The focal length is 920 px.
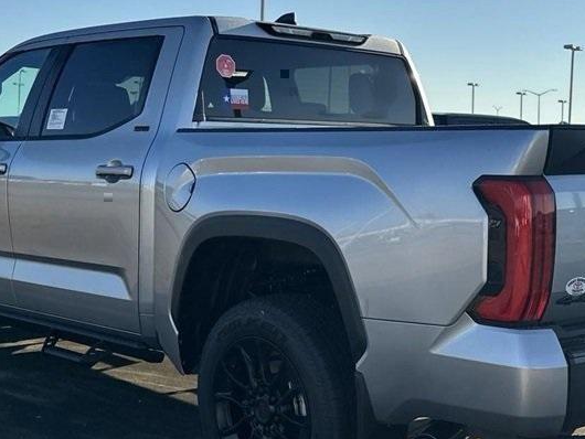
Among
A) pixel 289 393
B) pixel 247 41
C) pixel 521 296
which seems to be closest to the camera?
pixel 521 296

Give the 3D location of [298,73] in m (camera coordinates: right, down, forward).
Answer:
(0.03, -0.77, 4.83)

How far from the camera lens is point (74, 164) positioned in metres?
4.53

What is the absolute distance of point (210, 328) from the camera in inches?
165

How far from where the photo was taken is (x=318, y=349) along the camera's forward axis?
3452 mm

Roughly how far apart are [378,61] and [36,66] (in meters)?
1.91

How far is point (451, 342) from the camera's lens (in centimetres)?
305

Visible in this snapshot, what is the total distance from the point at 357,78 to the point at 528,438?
2.60 m

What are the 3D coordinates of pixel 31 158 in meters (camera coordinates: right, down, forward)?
(-1.34, -0.32, 4.81)

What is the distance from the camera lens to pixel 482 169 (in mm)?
2978

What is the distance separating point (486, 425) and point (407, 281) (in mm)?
536

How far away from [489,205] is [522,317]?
1.23 feet

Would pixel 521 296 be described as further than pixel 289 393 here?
No

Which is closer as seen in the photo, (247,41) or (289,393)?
(289,393)

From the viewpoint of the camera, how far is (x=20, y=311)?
497 cm

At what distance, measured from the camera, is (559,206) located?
9.73ft

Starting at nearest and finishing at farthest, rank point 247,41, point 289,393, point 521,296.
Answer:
point 521,296 → point 289,393 → point 247,41

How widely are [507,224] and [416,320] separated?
18.6 inches

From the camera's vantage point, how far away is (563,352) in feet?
9.68

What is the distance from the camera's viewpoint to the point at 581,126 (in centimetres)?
306

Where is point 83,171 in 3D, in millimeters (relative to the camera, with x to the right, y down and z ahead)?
(-1003, -232, 4474)

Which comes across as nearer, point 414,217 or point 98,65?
point 414,217

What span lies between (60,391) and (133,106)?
6.05 ft
